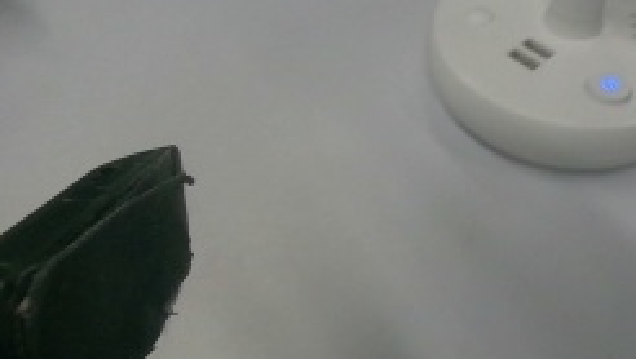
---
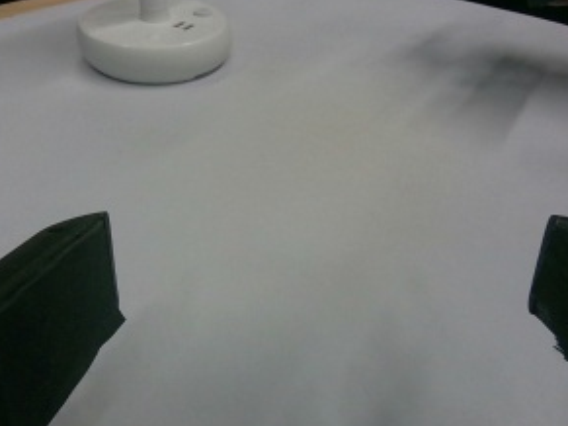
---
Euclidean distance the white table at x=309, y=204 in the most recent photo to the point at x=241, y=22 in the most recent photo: 27.0 cm
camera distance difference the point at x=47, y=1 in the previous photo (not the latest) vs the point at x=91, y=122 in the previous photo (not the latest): 6.2 cm
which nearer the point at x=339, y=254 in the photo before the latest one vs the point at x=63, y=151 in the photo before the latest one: the point at x=339, y=254 in the photo before the latest one
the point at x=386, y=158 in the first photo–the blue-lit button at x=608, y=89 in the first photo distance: 8.8 cm
